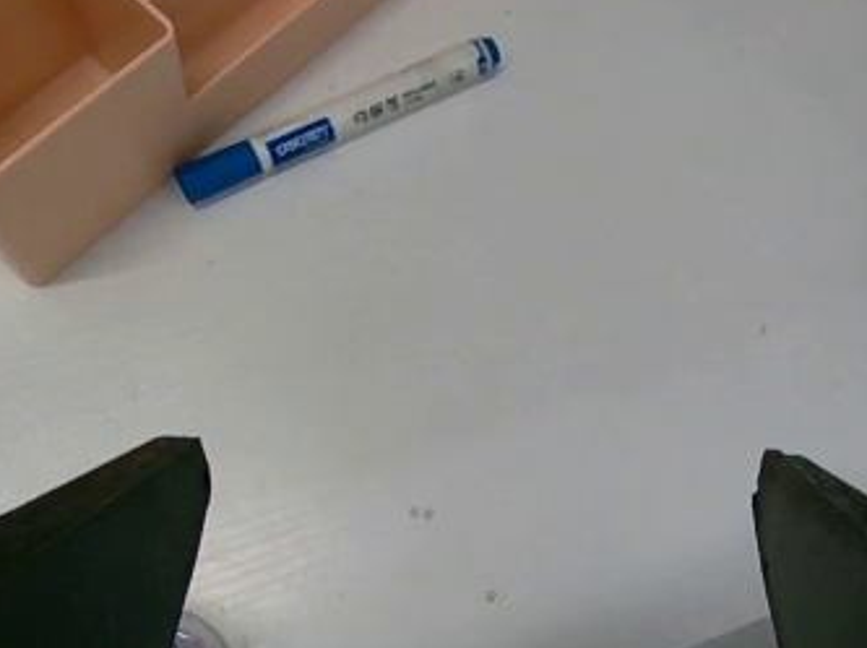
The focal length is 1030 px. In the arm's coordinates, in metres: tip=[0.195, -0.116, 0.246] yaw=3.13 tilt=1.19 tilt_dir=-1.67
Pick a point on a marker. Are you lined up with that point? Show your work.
Marker: at (467, 63)
Where the gripper would land if lowered straight down: (361, 586)
Error right in the picture ≈ 0.033 m
Error up in the picture ≈ 0.212 m
Picture right, in the arm's axes = (cos(yaw), sin(yaw)) = (cos(3.13), sin(3.13)) = (-1.000, 0.012)
Picture up, in the arm's axes = (-sin(yaw), cos(yaw)) = (-0.012, -1.000)
Move = error right × picture right + error up × picture up = 0.033 × (-1.000, 0.012) + 0.212 × (-0.012, -1.000) = (-0.036, -0.212) m
Target = tip + move = (0.195, -0.116) + (-0.036, -0.212) = (0.159, -0.328) m
Length of the move = √((-0.036)² + (-0.212)²) = 0.215 m
Lined up (within 0.02 m)? 0.215 ≥ 0.02, so no
